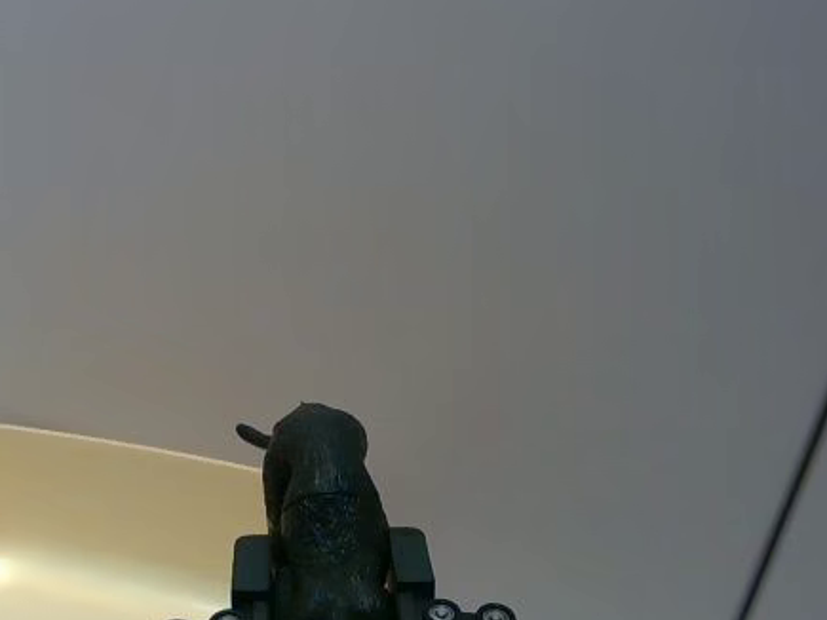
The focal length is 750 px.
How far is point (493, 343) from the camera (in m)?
0.307
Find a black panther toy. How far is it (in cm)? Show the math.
Position in the image: (318, 484)
Edge pixels: (277, 567), (388, 549)
Span in the image = sqrt((388 - 277)^2 + (567 - 549)^2) = 112 px
Physical span ≈ 2.5 cm
Depth = focal length * physical span / span in the image = 750 * 2.5 / 112 = 16.7 cm
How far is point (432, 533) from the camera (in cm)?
35.3
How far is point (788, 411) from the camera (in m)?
0.291
